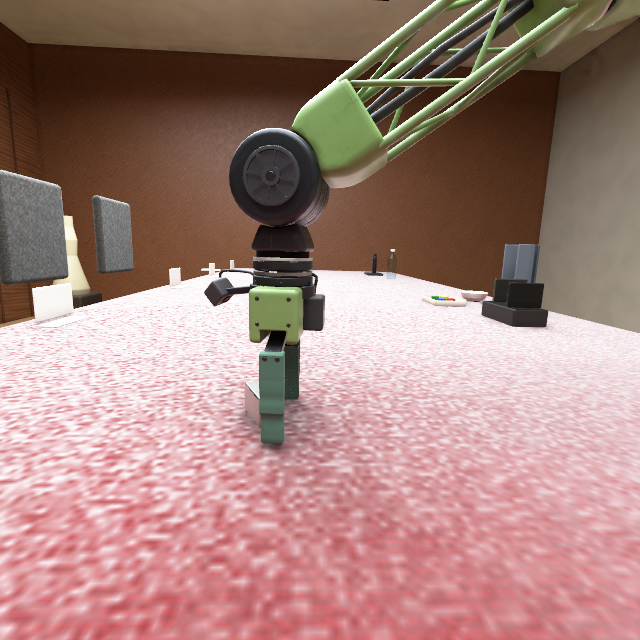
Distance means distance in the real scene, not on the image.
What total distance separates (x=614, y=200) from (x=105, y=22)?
19.707ft

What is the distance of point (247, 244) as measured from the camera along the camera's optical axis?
5.312 m

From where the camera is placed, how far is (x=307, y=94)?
16.400 ft

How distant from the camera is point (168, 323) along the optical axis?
96.1 cm

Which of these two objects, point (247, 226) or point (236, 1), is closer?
point (236, 1)

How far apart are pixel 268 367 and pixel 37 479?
208 millimetres

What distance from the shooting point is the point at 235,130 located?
503.9 centimetres

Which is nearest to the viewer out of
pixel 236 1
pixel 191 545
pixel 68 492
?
pixel 191 545

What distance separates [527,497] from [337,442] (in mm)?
171

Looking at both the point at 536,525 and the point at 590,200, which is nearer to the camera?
the point at 536,525

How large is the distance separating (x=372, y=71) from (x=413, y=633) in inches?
233.26

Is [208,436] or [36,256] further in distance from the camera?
[36,256]

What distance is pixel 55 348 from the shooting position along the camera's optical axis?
27.66 inches

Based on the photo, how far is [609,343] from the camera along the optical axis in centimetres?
87.9

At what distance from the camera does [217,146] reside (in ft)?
16.616

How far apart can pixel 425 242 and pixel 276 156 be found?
17.695 feet

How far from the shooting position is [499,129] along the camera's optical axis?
17.012ft

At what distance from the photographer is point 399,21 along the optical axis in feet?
13.411

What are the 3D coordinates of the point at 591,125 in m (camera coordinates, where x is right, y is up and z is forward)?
(3.241, 2.322, 4.524)

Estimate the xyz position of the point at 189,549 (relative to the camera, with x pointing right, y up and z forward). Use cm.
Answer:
(-8.4, -14.8, 24.5)

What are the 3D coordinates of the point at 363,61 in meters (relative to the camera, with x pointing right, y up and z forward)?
(0.037, 0.221, 0.324)

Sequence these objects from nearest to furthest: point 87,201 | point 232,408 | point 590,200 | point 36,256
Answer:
point 232,408 < point 36,256 < point 590,200 < point 87,201

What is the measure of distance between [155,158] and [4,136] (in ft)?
5.282
